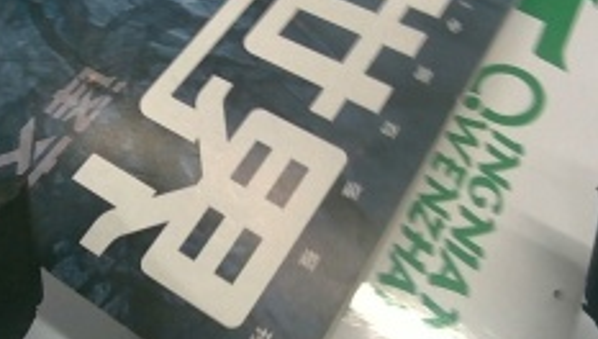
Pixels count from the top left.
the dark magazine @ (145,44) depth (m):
0.10
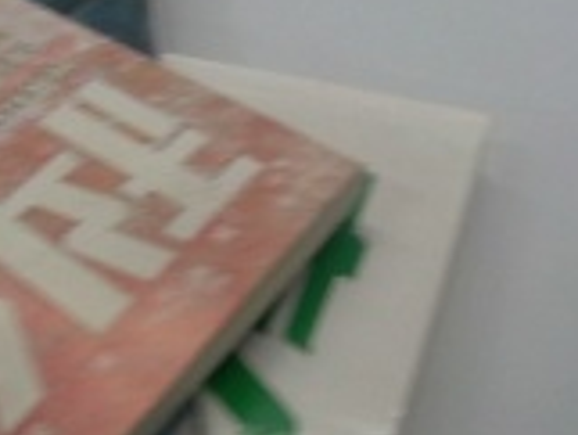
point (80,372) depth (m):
0.11
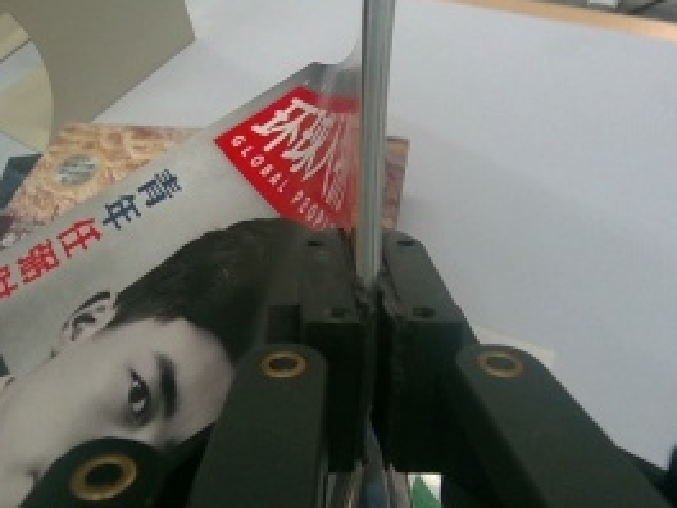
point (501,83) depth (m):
0.33
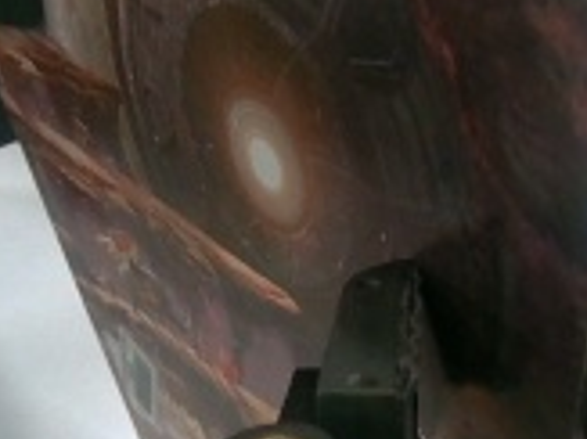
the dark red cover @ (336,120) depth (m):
0.11
